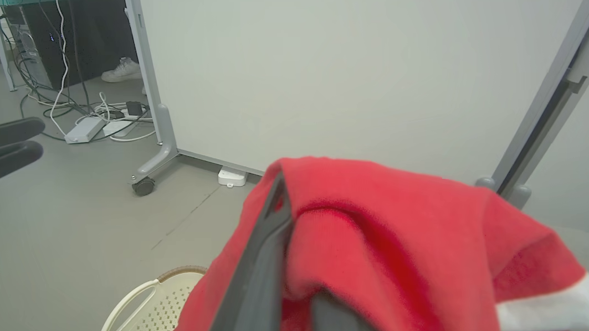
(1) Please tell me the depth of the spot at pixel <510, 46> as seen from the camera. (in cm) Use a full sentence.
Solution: From the viewpoint of this photo, the spot at pixel <510, 46> is 48.6 cm away.
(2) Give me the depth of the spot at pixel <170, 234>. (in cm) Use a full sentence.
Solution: In this image, the depth of the spot at pixel <170, 234> is roughly 74.9 cm.
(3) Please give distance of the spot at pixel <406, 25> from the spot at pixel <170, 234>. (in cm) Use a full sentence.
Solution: The spot at pixel <170, 234> lies at a distance from the spot at pixel <406, 25> of about 77.1 cm.
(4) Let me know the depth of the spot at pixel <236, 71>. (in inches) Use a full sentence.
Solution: The camera sees the spot at pixel <236, 71> at a depth of 28.4 in.
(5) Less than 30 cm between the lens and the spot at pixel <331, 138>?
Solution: no
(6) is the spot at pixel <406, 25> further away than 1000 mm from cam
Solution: no
